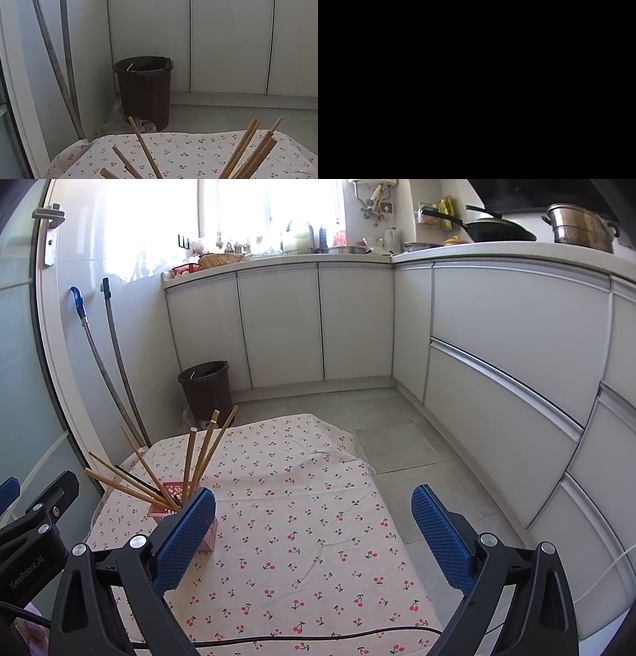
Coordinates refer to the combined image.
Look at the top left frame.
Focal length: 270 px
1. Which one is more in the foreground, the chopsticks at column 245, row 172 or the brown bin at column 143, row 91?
the chopsticks
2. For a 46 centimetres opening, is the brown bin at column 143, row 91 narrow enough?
yes
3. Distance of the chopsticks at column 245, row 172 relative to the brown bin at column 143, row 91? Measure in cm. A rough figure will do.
about 83 centimetres
